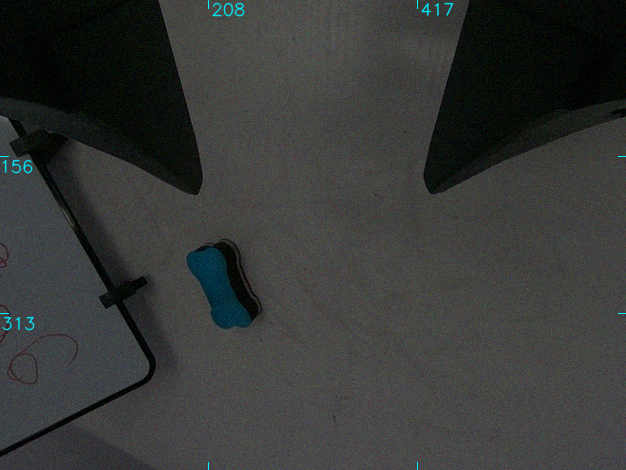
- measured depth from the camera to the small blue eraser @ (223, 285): 11.9 inches.
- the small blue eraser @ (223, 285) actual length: 2.9 inches.
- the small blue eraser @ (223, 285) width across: 1.4 inches.
